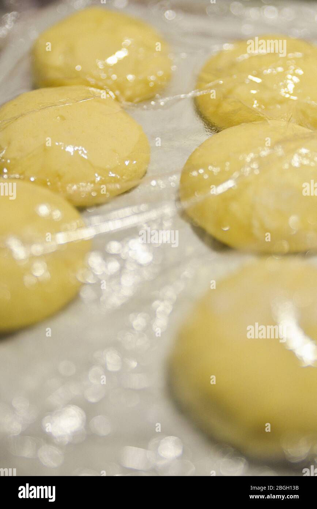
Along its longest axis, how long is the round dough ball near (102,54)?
8.8 cm
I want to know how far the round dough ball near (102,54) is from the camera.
39.6 cm
